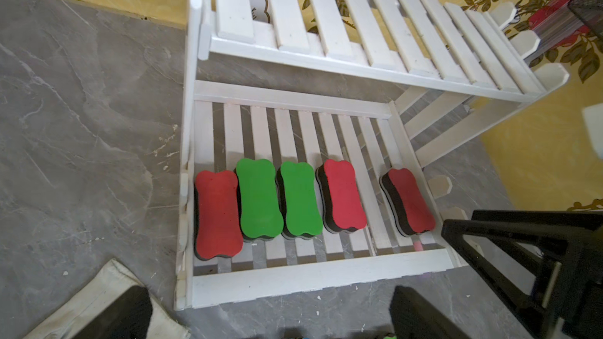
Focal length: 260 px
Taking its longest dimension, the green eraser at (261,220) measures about 2.7 in.
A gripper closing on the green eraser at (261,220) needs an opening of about 1.4 in.
